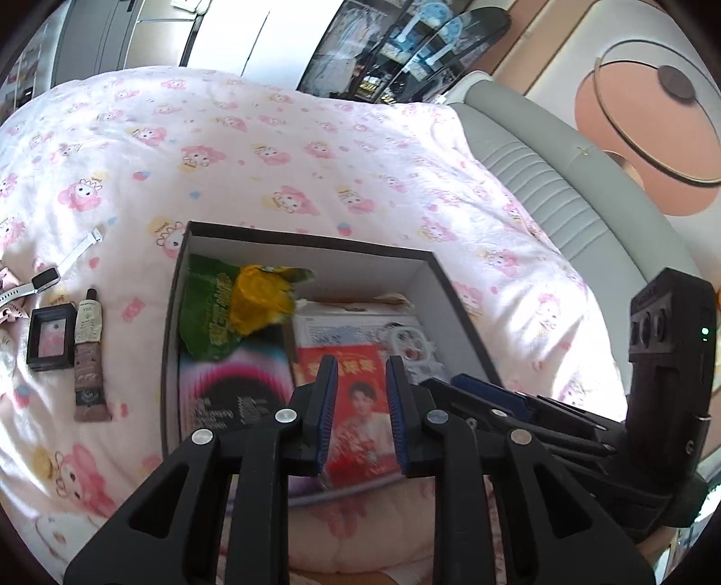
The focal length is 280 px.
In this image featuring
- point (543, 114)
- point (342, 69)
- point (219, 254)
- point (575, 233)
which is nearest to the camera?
point (219, 254)

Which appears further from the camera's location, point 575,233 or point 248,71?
point 248,71

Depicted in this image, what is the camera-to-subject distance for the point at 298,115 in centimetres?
72.3

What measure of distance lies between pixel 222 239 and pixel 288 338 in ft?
0.387

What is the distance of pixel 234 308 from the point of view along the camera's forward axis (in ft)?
0.738

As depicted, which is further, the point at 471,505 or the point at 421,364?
the point at 421,364

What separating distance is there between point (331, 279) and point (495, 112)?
1.237 metres

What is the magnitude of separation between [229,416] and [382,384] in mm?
154

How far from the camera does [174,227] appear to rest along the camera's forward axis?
0.302 metres

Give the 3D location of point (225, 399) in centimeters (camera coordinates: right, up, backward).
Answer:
(-11.1, -8.8, -20.0)

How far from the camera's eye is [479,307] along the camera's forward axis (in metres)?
0.468

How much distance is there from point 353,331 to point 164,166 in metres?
0.417

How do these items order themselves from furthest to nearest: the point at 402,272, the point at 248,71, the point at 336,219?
the point at 248,71, the point at 336,219, the point at 402,272

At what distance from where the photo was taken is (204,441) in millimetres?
63

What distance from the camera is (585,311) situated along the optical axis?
456 mm

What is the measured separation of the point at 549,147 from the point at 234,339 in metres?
1.183

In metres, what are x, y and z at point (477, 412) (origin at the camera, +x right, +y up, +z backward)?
(0.055, -0.054, -0.110)

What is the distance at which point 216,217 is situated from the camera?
349 millimetres

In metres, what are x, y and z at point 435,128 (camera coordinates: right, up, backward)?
(0.331, 0.713, -1.010)

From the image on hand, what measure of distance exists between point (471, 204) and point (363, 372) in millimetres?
603

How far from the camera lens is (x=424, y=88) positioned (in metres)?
1.643

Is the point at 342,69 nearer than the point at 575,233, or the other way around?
the point at 575,233

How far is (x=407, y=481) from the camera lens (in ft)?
0.787
